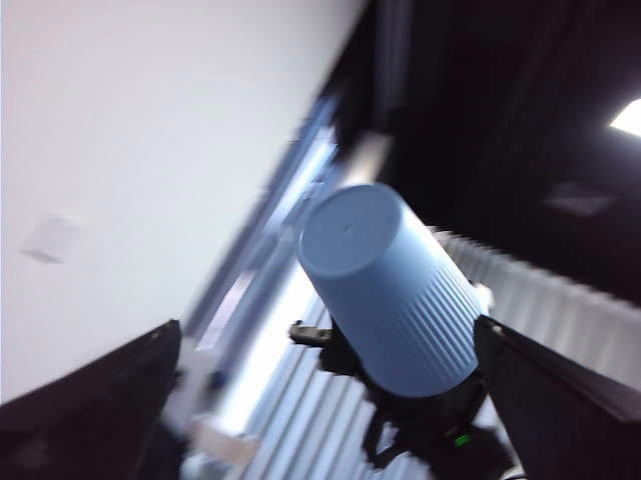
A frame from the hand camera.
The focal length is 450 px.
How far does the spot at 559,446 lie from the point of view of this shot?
The estimated depth of the spot at 559,446 from the camera is 9.4 centimeters.
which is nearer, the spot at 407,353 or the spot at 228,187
Out of the spot at 407,353 and the spot at 228,187, closest to the camera is the spot at 407,353.
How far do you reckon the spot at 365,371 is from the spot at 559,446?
The Euclidean distance from the spot at 365,371 to the spot at 559,446 measures 27.0 centimeters.
